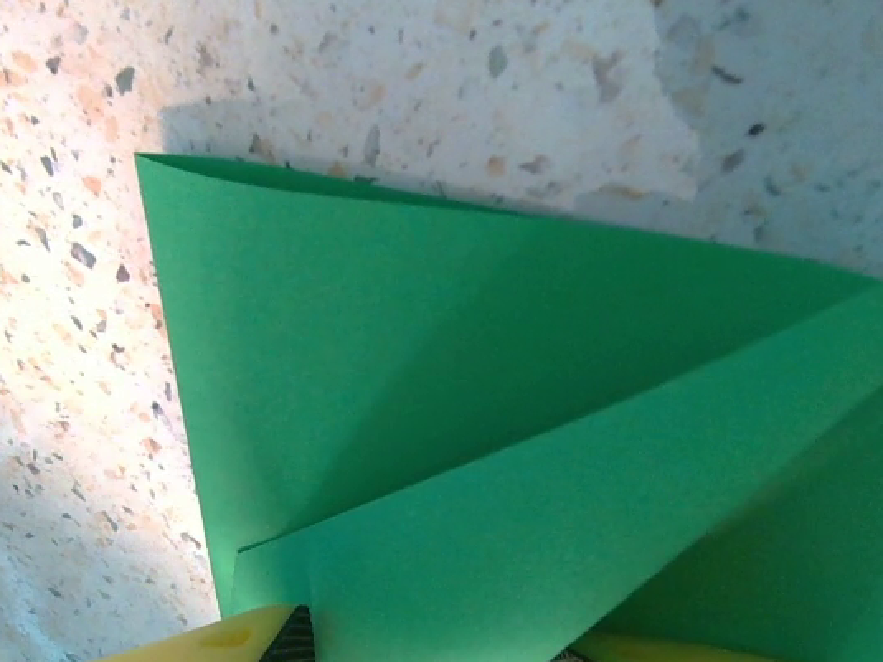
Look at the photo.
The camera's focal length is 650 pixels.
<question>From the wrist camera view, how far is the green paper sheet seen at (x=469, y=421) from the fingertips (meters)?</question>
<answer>0.037</answer>
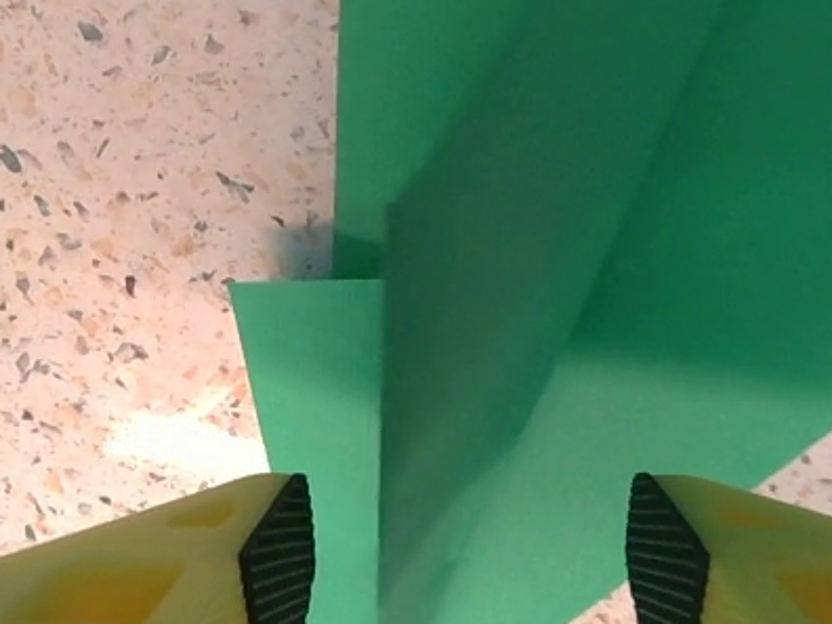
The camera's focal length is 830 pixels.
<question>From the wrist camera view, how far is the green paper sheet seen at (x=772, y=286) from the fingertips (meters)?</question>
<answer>0.060</answer>
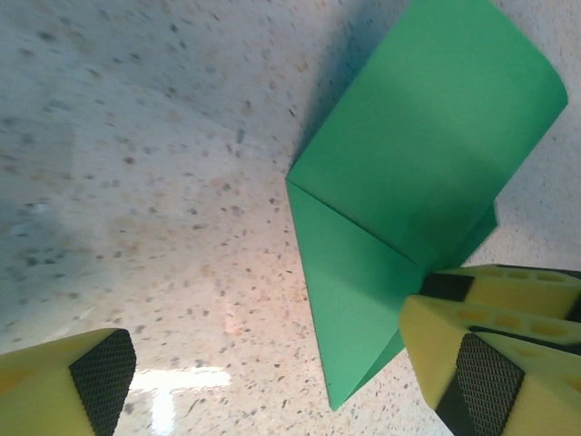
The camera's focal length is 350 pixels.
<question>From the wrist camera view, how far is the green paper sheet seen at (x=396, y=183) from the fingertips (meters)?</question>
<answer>0.093</answer>
